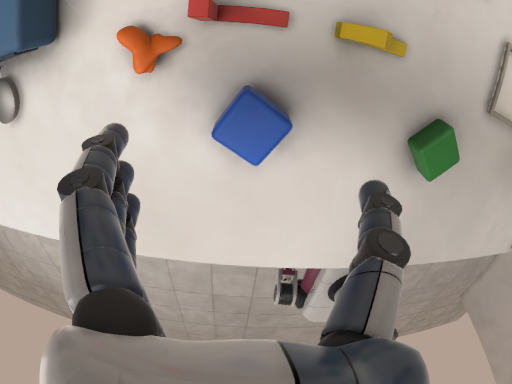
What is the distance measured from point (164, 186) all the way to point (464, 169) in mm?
377

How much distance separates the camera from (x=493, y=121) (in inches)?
7.92

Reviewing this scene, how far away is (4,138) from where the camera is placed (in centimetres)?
20.2

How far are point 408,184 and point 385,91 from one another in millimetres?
122

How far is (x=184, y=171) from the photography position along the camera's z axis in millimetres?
244

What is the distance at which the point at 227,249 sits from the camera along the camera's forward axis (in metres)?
0.31

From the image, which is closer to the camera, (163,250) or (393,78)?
(393,78)

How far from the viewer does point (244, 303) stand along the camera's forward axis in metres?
1.83

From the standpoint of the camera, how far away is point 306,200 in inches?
10.54

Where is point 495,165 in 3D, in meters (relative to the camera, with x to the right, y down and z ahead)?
(0.352, -0.039, 0.239)

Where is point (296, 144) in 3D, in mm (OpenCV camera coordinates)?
(38, -45, 229)

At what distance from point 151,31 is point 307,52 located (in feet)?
0.43

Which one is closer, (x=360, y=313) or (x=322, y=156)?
(x=360, y=313)

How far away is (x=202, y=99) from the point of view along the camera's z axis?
20.2 cm

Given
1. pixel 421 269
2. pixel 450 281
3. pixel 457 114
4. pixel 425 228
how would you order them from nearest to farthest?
1. pixel 457 114
2. pixel 425 228
3. pixel 421 269
4. pixel 450 281

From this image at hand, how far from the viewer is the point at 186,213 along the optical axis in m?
0.28

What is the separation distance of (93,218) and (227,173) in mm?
195

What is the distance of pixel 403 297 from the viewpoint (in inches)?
76.98

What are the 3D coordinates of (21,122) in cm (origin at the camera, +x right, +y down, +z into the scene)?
(-28.6, -8.5, 19.4)

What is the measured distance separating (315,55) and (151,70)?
0.14 meters

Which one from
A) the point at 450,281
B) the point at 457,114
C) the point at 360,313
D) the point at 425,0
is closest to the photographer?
the point at 360,313

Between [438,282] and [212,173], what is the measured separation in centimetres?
264.2

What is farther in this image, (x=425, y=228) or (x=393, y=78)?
(x=425, y=228)
